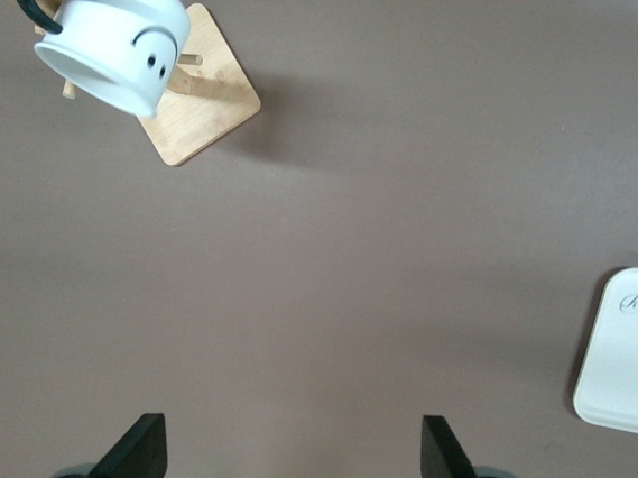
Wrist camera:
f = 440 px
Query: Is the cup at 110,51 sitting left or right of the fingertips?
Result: left
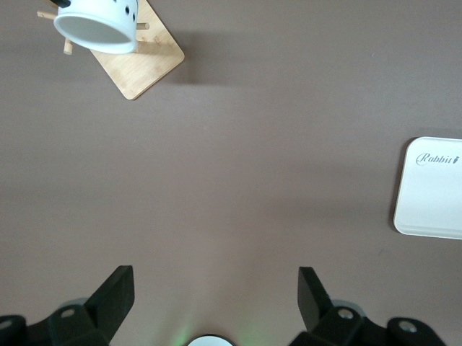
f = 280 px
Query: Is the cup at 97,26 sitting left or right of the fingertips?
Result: left
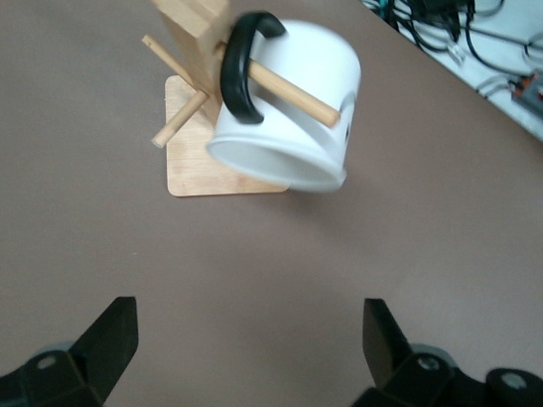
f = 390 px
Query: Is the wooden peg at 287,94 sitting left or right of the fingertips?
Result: right
